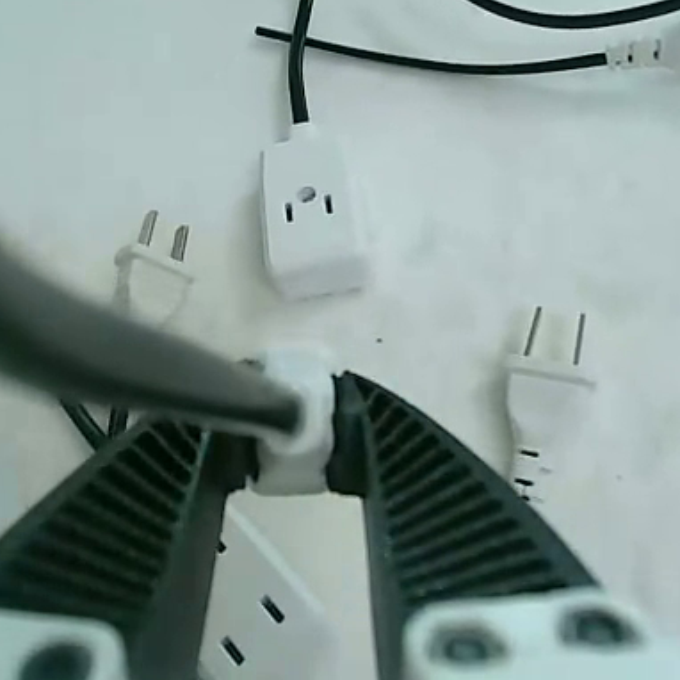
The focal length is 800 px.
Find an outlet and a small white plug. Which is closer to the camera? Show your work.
Outlet: pixel (267, 639), depth ≈ 18.0 cm
Small white plug: pixel (153, 280), depth ≈ 24.1 cm
Compare the depths: 18.0 < 24.1
Closer to the camera: outlet
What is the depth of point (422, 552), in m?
0.089
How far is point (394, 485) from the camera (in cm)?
10.2
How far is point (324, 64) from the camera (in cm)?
28.9
